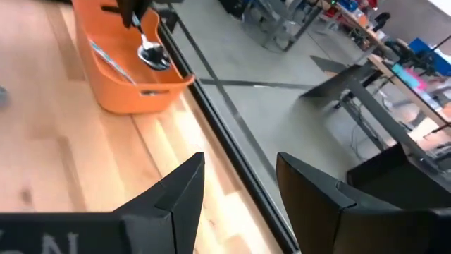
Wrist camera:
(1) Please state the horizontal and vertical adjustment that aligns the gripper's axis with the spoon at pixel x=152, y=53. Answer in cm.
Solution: left by 11.5cm / up by 3.6cm
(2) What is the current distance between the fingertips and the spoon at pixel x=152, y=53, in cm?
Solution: ~28.0cm
